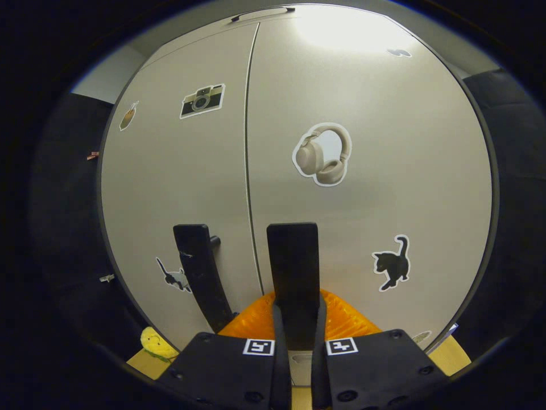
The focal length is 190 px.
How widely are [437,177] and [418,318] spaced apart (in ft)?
0.58

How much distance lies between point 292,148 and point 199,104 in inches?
4.27

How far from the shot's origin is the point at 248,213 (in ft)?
0.46

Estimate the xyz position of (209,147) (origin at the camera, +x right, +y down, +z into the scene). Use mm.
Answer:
(-56, -55, 143)

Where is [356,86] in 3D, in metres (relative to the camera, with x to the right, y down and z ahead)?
(0.066, -0.117, 0.113)

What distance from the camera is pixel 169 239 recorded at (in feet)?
0.53

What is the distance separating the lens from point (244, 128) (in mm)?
136

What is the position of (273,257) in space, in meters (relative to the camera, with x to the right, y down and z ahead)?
(0.000, 0.035, 0.104)

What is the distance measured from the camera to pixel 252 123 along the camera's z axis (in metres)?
0.13

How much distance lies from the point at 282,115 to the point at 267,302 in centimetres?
16.1

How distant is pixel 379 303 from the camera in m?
0.13

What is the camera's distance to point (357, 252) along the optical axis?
127 mm

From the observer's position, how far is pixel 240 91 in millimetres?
134

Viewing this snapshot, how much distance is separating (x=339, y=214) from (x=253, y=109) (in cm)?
11.8

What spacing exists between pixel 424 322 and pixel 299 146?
0.860 ft

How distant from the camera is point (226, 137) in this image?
139mm

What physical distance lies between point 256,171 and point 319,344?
0.13 meters

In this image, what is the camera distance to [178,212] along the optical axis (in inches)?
6.12

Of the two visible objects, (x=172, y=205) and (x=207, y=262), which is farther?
(x=172, y=205)
